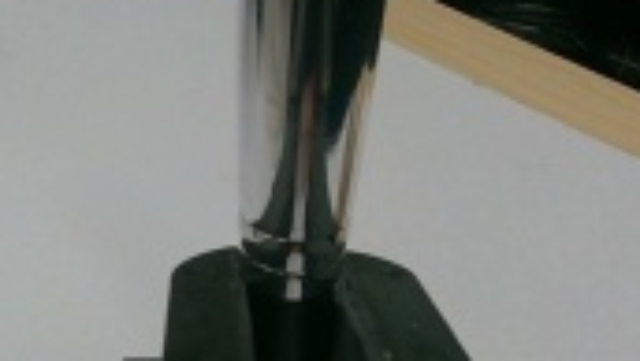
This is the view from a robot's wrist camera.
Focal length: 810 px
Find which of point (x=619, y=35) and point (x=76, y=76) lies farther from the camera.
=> My answer is point (x=619, y=35).
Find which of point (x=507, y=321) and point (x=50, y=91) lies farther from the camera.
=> My answer is point (x=50, y=91).
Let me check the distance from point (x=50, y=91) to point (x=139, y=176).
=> That's roughly 7.3 cm.
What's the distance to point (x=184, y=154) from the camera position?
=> Maybe 32.4 cm.
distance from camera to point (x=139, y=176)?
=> 30.8 cm.
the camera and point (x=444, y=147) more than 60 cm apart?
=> no
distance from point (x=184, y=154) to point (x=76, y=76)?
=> I get 7.5 cm.
